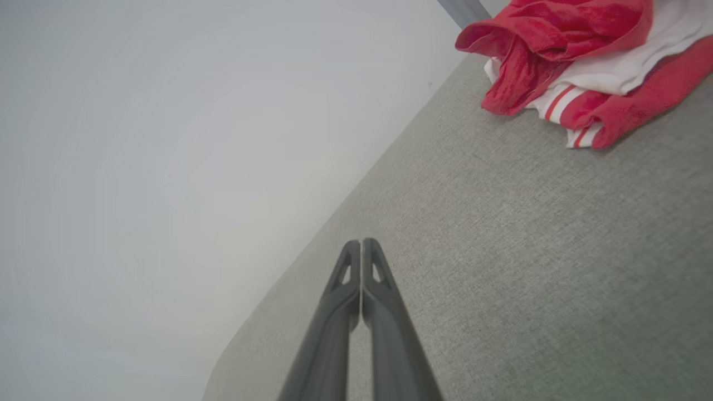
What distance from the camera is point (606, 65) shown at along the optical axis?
0.157m

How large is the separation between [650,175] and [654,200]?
0.045 ft

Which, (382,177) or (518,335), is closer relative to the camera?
(518,335)

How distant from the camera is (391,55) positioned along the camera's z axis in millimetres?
523

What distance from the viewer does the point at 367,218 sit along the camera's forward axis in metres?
0.339

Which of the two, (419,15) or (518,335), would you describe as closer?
(518,335)

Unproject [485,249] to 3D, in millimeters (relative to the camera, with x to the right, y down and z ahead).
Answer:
(86, 33, 184)

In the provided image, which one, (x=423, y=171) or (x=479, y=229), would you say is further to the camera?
(x=423, y=171)

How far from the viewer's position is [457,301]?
0.183 m

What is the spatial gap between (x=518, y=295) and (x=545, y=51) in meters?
0.159

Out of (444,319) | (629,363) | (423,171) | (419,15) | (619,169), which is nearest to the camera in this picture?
(629,363)

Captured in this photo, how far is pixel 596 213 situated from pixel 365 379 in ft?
0.656

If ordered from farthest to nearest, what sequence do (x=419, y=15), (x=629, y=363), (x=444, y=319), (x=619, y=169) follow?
1. (x=419, y=15)
2. (x=444, y=319)
3. (x=619, y=169)
4. (x=629, y=363)

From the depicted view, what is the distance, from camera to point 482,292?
0.172 m

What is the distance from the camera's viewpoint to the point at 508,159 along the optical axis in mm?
206

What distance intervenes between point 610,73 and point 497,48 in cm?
8.3

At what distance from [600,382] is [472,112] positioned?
0.233 m

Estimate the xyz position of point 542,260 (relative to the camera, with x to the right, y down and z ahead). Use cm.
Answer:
(10.4, 3.4, 15.3)

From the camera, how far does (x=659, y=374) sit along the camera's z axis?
100 mm

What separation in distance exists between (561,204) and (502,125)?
0.319 feet

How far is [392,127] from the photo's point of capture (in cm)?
59.3

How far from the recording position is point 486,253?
18.3 cm

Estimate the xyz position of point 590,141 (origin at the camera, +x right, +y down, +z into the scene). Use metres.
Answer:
(0.135, -0.034, 0.155)
